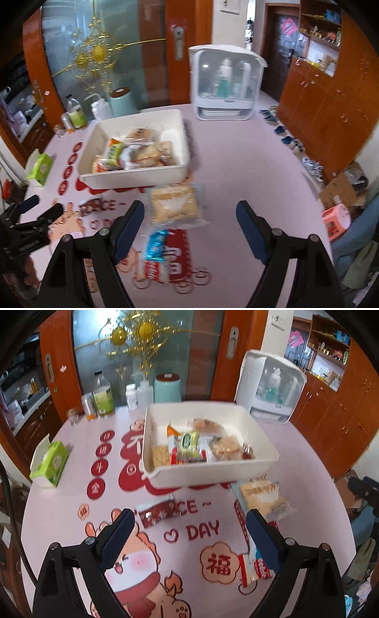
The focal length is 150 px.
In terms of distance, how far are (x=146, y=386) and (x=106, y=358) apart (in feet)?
0.795

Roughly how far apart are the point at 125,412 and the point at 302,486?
699mm

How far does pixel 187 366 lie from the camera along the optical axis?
1.647 ft

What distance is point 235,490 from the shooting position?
0.330m

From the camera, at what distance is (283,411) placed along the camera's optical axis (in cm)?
48.1

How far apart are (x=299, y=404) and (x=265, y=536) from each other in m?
2.284

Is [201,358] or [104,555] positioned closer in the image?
[104,555]

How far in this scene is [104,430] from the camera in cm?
44.2

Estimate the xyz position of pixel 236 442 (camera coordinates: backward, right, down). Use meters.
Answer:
(-0.420, 0.146, -0.084)

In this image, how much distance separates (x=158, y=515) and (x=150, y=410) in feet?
0.965

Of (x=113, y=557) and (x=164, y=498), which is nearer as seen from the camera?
(x=113, y=557)

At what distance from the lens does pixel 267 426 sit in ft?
1.778

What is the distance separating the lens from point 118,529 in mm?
80

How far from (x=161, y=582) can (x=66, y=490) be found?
1.070 ft

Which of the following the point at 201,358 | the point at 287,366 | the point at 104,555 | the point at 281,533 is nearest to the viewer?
the point at 104,555

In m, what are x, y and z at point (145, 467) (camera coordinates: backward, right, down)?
(-0.275, -0.083, -0.006)

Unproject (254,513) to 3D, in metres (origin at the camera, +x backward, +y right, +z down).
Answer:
(-0.099, 0.050, 0.032)

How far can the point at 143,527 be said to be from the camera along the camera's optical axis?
0.268 meters

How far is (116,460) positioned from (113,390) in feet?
1.226

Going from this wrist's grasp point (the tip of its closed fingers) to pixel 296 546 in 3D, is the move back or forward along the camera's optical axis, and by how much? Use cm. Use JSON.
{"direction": "back", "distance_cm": 7.3}

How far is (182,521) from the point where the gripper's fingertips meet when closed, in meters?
0.169

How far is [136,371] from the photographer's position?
1.538 ft

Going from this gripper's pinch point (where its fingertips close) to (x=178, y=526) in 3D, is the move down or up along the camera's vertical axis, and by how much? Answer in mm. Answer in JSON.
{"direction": "down", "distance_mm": 77}

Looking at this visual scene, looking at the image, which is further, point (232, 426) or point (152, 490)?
point (232, 426)

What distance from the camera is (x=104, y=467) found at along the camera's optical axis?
34.7 centimetres

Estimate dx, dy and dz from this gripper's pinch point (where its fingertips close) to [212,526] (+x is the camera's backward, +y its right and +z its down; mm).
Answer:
(-152, 49, 80)

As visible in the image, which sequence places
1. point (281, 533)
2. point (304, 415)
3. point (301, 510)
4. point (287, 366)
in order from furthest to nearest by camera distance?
point (304, 415)
point (287, 366)
point (301, 510)
point (281, 533)
